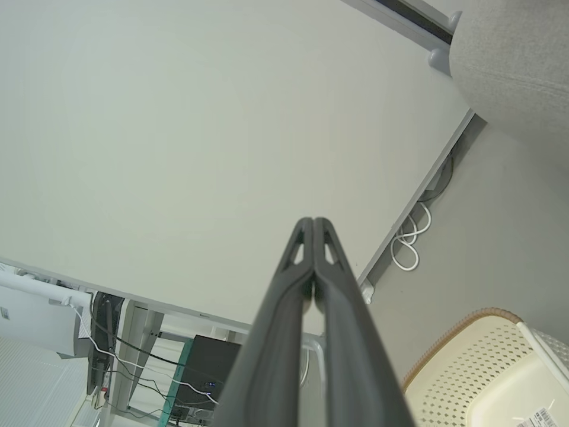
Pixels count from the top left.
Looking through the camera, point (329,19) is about fifty-nine centimetres away.
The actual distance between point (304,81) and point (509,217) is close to fifty-three centimetres.
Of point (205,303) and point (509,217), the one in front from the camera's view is point (509,217).
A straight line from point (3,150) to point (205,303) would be sixty-seven centimetres long.
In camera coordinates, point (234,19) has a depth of sixty centimetres.
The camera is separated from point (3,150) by seventy-four centimetres.
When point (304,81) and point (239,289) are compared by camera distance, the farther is point (239,289).
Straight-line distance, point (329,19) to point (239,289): seventy-nine centimetres.
